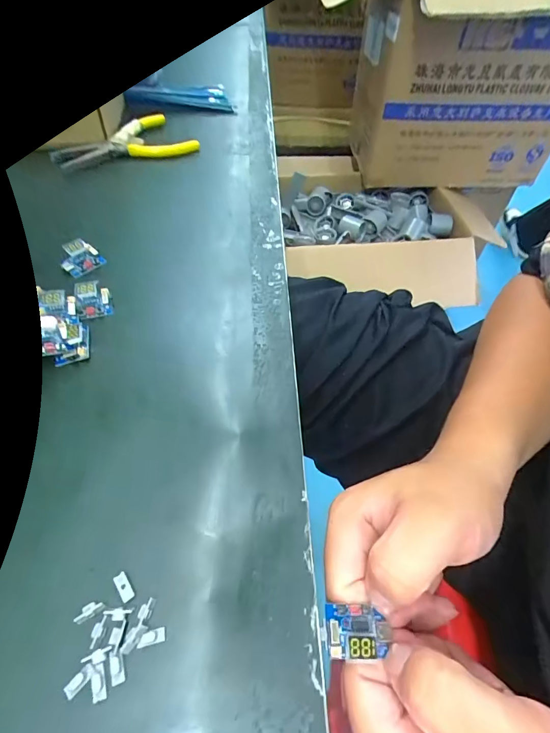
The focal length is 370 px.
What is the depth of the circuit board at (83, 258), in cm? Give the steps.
Edge pixels: (62, 269), (96, 249)
True size ~ 3.2 cm
Size in the image = sqrt((96 - 62)**2 + (269 - 249)**2) = 39 px
Distance = focal length * true size / size in the image = 370 * 3.2 / 39 = 30.4 cm
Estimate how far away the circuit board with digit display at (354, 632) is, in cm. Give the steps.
Edge pixels: (326, 632), (390, 632)
True size ~ 3.0 cm
Size in the image = 390 - 326 = 64 px
Distance = focal length * true size / size in the image = 370 * 3.0 / 64 = 17.3 cm
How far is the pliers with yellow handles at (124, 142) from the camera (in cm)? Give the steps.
Edge pixels: (51, 161), (199, 141)
True size ~ 17.0 cm
Size in the image = sqrt((199 - 51)**2 + (161 - 141)**2) = 149 px
Distance = focal length * true size / size in the image = 370 * 17.0 / 149 = 42.2 cm
